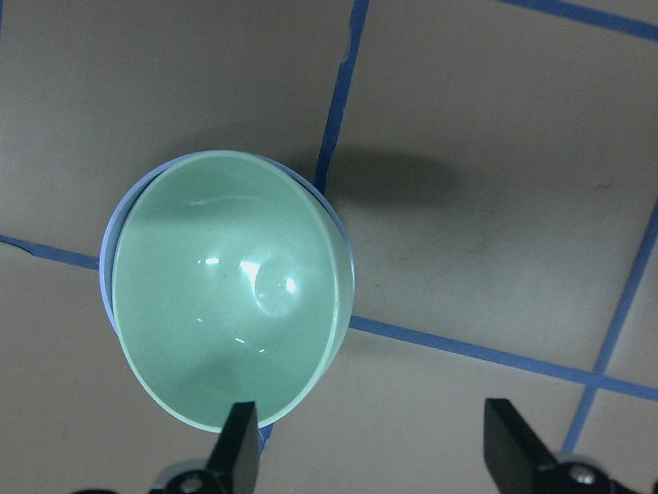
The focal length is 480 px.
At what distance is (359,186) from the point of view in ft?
1.101

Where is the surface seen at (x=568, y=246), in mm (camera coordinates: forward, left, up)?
(340, -169, 2)

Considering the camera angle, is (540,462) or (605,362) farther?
(605,362)

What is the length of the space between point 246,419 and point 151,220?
184mm

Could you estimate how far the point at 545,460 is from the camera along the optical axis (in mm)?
113

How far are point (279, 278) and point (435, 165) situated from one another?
13.5cm

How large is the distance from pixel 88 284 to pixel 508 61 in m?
0.336

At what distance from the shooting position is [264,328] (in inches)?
13.16

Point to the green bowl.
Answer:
[227, 287]

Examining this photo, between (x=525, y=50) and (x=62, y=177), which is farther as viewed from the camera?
(x=62, y=177)

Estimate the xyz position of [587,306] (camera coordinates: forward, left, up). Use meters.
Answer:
(0.349, -0.187, -0.042)

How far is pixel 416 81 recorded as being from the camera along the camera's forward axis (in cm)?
32.2

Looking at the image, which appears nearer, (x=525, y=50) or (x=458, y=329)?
(x=525, y=50)

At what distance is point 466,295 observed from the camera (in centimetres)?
34.9

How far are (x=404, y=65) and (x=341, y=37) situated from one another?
4.6 cm

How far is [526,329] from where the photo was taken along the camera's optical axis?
0.353 metres

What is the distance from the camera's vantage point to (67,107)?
12.98 inches

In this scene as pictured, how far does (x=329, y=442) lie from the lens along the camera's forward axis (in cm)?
37.3
